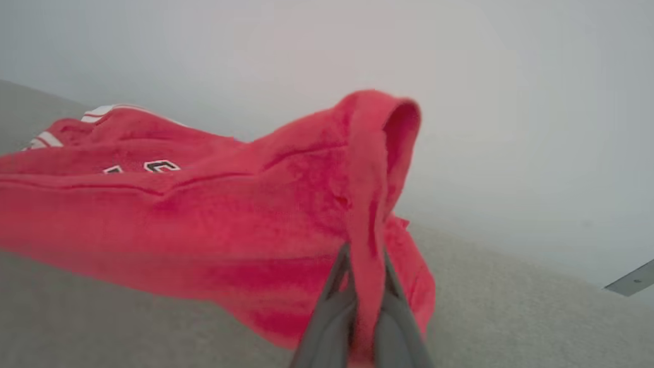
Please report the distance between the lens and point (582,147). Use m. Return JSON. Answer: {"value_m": 0.328}
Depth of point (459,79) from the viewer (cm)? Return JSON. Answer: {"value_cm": 32.0}
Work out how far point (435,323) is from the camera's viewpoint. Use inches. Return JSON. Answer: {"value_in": 9.2}
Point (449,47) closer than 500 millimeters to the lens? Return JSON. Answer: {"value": true}
